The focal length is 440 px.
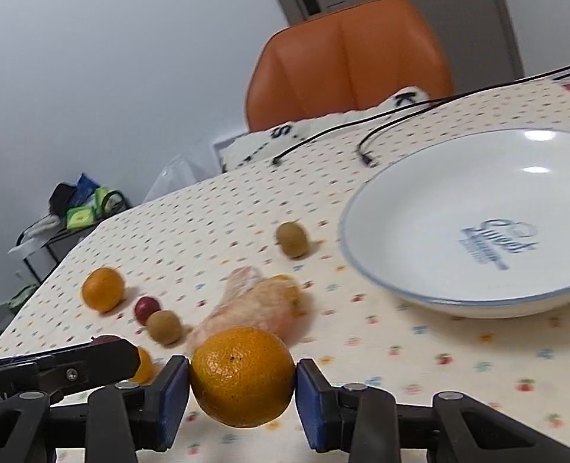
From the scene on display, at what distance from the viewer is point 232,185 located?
1.870ft

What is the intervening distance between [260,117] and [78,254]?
1.776ft

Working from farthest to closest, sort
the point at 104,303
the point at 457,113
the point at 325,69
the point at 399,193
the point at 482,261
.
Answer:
1. the point at 325,69
2. the point at 457,113
3. the point at 104,303
4. the point at 399,193
5. the point at 482,261

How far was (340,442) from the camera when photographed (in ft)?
0.312

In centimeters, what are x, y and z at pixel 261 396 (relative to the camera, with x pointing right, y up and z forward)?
(-0.6, -4.7, 12.0)

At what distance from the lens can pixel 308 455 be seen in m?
0.185

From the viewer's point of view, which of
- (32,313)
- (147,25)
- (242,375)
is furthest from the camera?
(147,25)

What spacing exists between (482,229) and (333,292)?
11.1 cm

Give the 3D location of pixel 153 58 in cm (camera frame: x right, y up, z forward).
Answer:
(-54.1, 73.9, 170.9)

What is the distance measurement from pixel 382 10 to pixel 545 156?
68.7cm

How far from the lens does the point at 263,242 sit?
15.48 inches

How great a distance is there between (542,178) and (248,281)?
0.229 m

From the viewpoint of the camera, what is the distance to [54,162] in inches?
77.01

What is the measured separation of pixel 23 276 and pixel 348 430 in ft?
7.954

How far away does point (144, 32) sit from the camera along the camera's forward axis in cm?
165.5

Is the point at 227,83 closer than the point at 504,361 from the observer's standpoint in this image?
No

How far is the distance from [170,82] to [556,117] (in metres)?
1.640

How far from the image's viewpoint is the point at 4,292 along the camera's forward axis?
2.396m

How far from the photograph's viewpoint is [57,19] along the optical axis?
1620 millimetres

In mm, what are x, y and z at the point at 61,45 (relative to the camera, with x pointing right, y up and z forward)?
(-980, 859, 1680)

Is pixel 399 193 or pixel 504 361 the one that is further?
pixel 399 193

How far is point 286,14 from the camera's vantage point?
158.7 cm

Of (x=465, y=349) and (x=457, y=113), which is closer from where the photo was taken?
(x=465, y=349)
